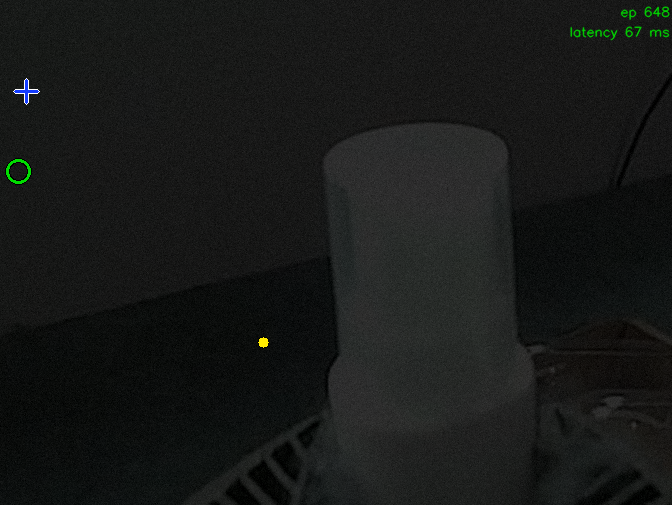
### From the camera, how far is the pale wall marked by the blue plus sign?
Looks like 46.4 centimetres.

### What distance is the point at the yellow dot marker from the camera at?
51.2 centimetres from the camera.

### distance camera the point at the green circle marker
About 47.7 centimetres.

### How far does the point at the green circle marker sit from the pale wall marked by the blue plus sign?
Just about 3.7 centimetres.

